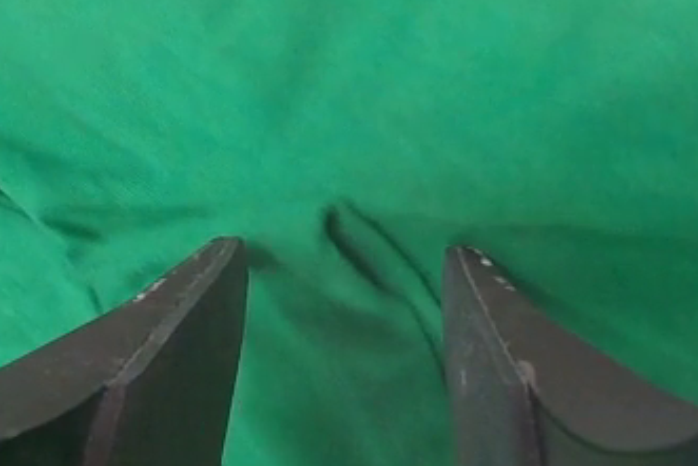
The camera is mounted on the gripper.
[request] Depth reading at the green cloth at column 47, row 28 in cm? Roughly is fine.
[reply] About 19 centimeters.
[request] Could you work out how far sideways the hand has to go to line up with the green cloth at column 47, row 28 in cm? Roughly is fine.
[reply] 7 centimeters left.
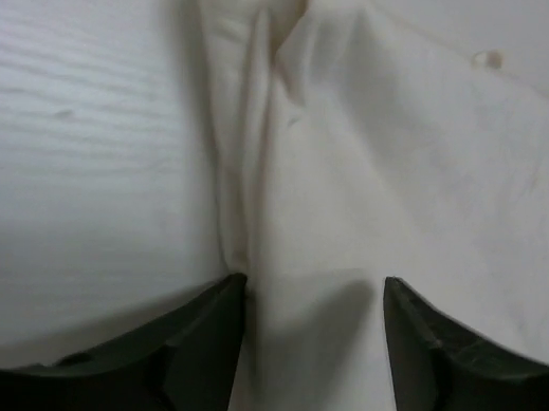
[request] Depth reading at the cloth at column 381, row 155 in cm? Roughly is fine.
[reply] About 17 centimeters.
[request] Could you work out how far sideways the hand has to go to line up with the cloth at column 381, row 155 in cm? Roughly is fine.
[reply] 3 centimeters right.
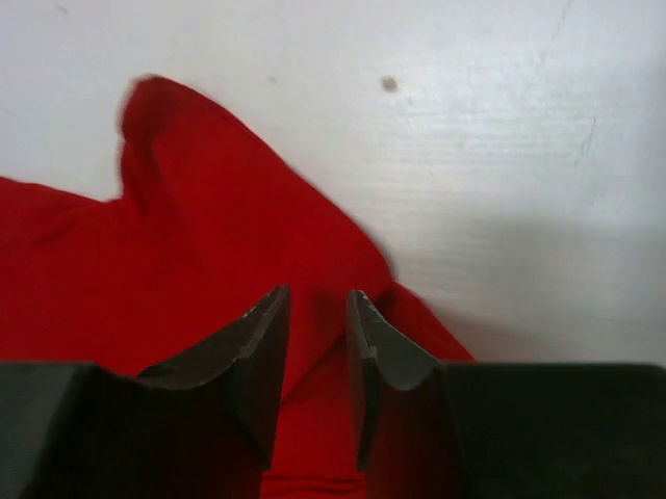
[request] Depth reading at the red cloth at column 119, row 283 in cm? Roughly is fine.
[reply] About 25 centimeters.
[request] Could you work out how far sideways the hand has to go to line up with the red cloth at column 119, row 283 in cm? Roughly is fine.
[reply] 13 centimeters left.
